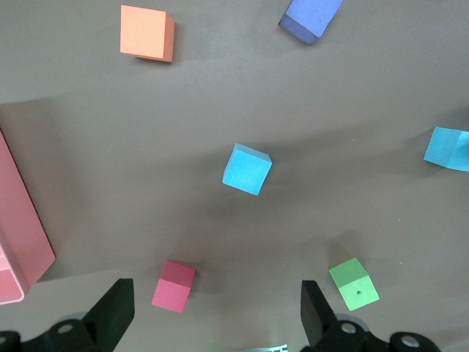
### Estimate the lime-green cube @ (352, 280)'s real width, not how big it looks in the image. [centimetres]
5.8

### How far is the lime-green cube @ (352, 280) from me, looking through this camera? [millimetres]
518

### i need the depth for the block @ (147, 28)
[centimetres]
38.4

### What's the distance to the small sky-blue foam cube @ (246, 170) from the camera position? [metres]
0.447

